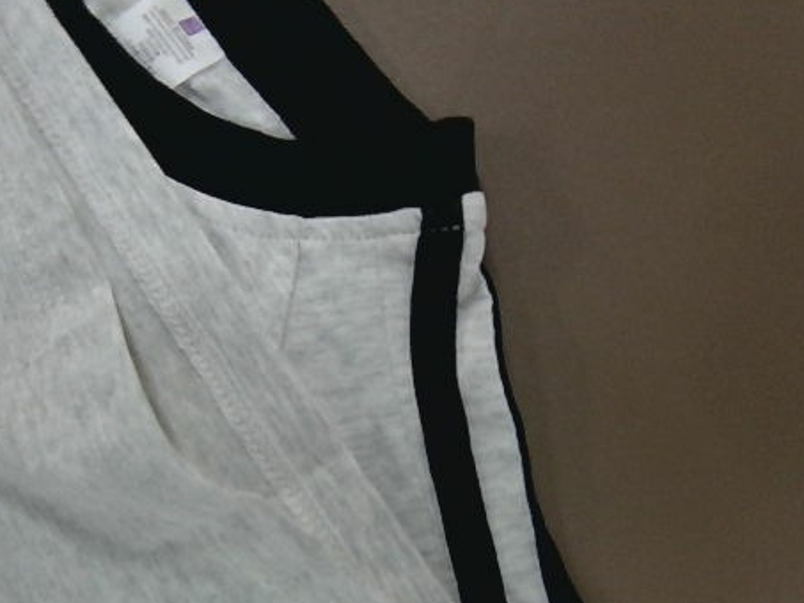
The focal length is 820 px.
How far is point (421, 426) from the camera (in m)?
0.209
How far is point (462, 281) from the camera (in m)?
0.209
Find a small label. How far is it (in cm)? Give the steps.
Location: (158, 29)
Edge pixels: (139, 2), (193, 75)
Apparent size = √((193 − 139)² + (75 − 2)²) = 91 px
True size ≈ 2.6 cm
Distance from the camera = focal length × true size ÷ apparent size = 820 × 2.6 ÷ 91 = 23.4 cm
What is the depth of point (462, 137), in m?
0.214
